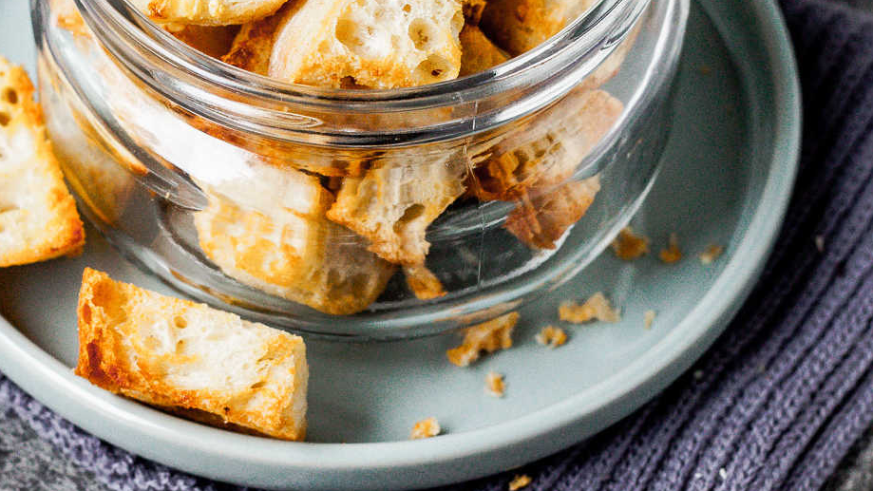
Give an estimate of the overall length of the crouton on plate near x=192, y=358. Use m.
0.037 m.

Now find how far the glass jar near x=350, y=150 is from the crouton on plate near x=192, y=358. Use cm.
Looks like 4.4 cm.

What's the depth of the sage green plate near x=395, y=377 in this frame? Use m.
Close to 0.331 m.

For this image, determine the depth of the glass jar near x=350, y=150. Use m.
That's 0.301 m.

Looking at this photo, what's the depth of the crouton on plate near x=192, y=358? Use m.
Depth: 0.316 m.

